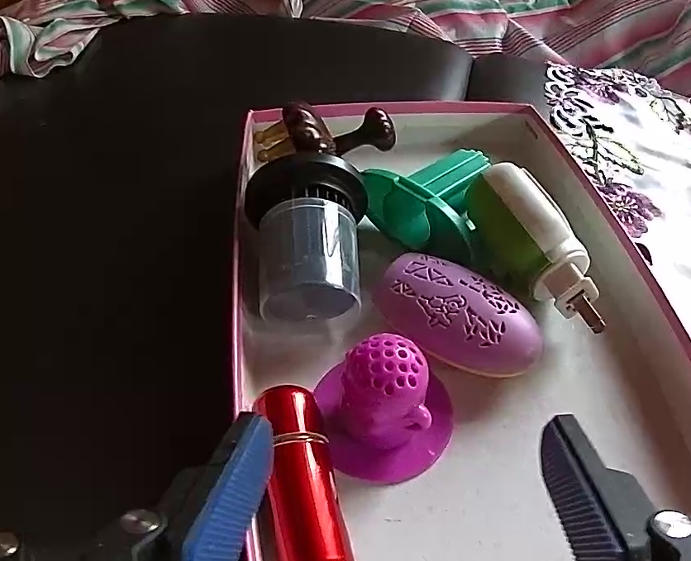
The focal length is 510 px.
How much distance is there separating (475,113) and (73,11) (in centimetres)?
50.5

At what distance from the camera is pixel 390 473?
0.183m

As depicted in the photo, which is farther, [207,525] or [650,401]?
[650,401]

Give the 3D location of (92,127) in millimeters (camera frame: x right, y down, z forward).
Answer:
(-205, -121, 358)

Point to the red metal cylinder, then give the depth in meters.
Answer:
(306,485), 0.159 meters

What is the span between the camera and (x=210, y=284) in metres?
0.254

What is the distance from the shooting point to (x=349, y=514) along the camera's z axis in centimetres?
17.3

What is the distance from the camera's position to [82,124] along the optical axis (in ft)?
1.189

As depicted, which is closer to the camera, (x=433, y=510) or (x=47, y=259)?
(x=433, y=510)

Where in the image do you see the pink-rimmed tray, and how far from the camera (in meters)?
[602,424], 0.193 meters

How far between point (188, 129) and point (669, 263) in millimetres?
340

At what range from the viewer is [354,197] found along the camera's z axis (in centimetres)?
23.3

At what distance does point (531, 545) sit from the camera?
0.531 feet

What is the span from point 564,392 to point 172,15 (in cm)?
56.7

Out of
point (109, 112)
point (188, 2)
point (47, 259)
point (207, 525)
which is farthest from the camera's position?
point (188, 2)

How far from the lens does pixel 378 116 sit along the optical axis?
0.829ft

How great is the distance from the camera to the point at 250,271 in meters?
0.237

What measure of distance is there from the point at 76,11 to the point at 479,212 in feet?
1.837

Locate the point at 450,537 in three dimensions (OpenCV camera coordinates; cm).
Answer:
(3.7, 9.4, 16.6)
